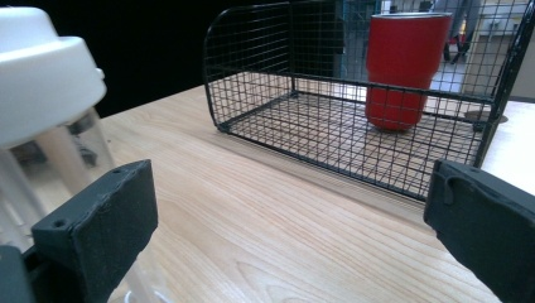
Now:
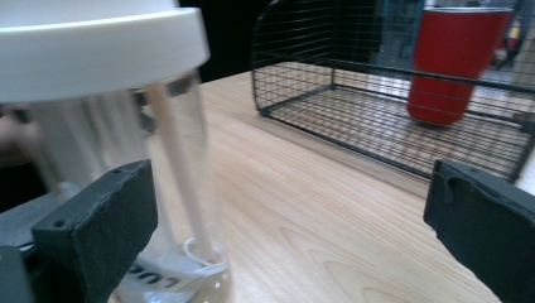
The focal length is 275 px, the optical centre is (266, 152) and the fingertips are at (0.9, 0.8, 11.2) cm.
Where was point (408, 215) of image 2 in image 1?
[370, 233]
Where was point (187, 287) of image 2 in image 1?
out of view
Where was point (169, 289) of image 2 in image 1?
out of view
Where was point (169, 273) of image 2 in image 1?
out of view
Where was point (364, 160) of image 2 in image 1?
[325, 174]
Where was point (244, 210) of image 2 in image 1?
[197, 243]
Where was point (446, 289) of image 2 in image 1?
out of view
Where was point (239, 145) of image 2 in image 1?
[195, 167]
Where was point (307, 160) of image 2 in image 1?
[266, 179]
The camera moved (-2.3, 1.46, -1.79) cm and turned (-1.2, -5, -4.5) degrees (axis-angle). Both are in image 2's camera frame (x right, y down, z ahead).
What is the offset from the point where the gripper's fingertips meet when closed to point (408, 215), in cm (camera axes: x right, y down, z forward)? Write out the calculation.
Match in image 1: (370, 233)
Lens distortion: small
Corrected for the turn = (370, 233) rotated by (1.2, 5, 4.5) degrees = (391, 239)
Shift in y = 239 - 215 = 24 px
Pixels from centre = 239 - 152 = 87 px
Depth = (focal length · move down - pixels from centre · move ahead) / shift = (275 · 1.46 - 87 · (-1.79)) / 24 = (401.5 - (-155.73)) / 24 = 557.23 / 24 = 23.2 cm
Right of the camera = (x - centre x) · depth / focal length = (408 - 266) · 23.2 / 275 = 12.0 cm
Down from the camera = (y - centre y) · depth / focal length = (215 - 152) · 23.2 / 275 = 5.3 cm
From the fingertips = (right, down, depth) - fingertips = (12.0, 5.3, 23.2) - (0.9, 0.8, 11.2) = (11.1, 4.5, 12.0) cm
Between the fingers? no
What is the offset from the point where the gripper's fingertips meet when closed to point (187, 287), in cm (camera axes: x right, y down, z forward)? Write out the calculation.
Match in image 1: out of view, so can't triangulate
Depth ≈ 15.8 cm
Right of the camera = (x - centre x) · depth / focal length = (187 - 266) · 15.8 / 275 = -4.5 cm
Down from the camera = (y - centre y) · depth / focal length = (287 - 152) · 15.8 / 275 = 7.8 cm
From the fingertips = (right, down, depth) - fingertips = (-4.5, 7.8, 15.8) - (0.9, 0.8, 11.2) = (-5.4, 7.0, 4.6) cm
Between the fingers? no
